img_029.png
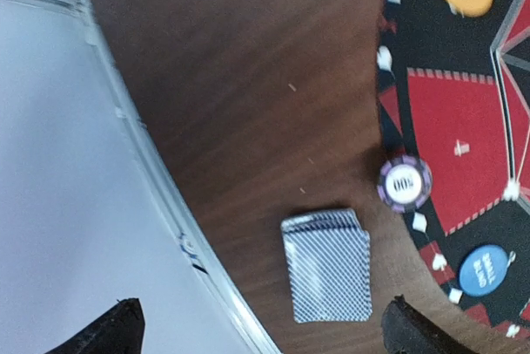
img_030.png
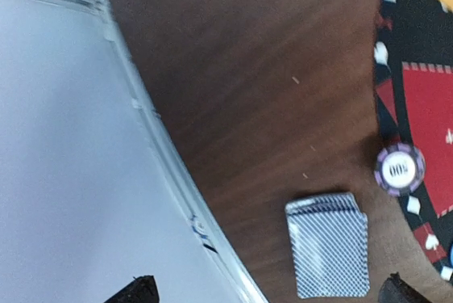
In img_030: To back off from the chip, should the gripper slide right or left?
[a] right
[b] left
b
